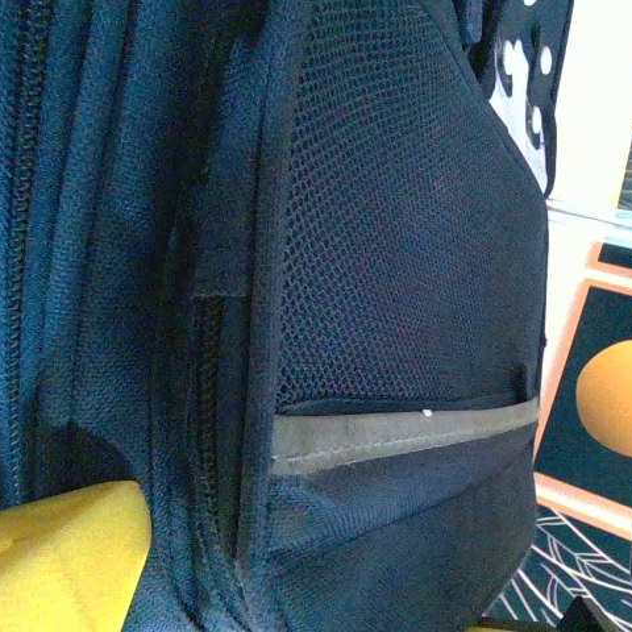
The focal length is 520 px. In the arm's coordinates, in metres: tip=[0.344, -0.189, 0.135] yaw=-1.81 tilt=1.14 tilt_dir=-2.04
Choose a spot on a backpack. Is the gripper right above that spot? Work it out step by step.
Backpack: at (267, 223)
Where the gripper would land: (328, 477)
Offset right in the image ≈ 0.012 m (as if seen from straight overhead; perspective puts the point's pixel left of the landing spot)
Offset up in the image ≈ 0.045 m
Image right, in the arm's axes = (cos(yaw), sin(yaw)) = (cos(-1.81), sin(-1.81)) = (-0.237, -0.972)
Image up, in the arm's axes = (-sin(yaw), cos(yaw)) = (0.972, -0.237)
Move = offset right × image right + offset up × image up = 0.012 × (-0.237, -0.972) + 0.045 × (0.972, -0.237) = (0.041, -0.022) m
Target = tip + move = (0.344, -0.189) + (0.041, -0.022) = (0.385, -0.211) m
Length of the move = √(0.041² + (-0.022)²) = 0.047 m
Lined up (within 0.02 m)? 0.047 ≥ 0.02, so no
